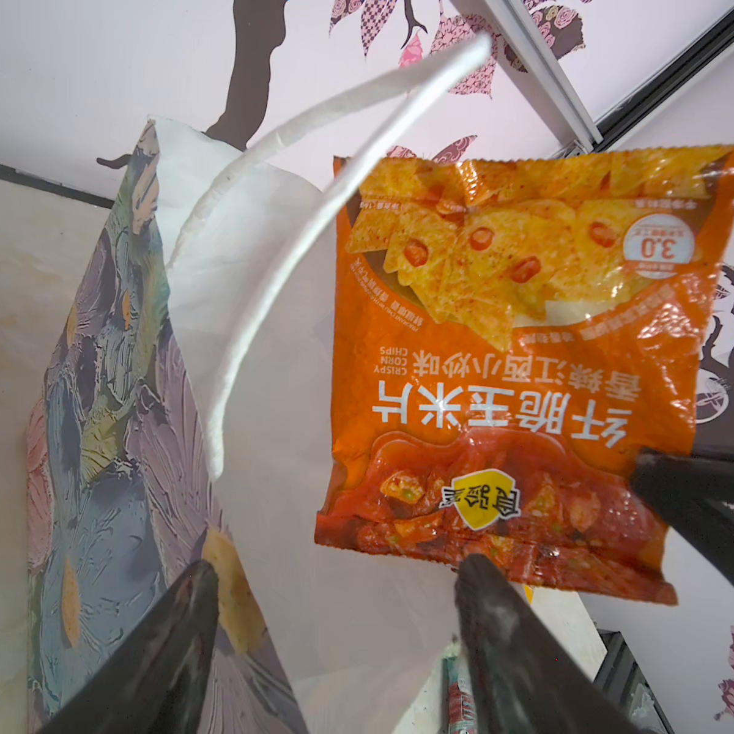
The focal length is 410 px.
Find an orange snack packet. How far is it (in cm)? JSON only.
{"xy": [526, 281], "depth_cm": 13.8}
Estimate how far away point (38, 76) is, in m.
0.403
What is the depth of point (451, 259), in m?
0.137
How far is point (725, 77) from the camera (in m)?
0.670
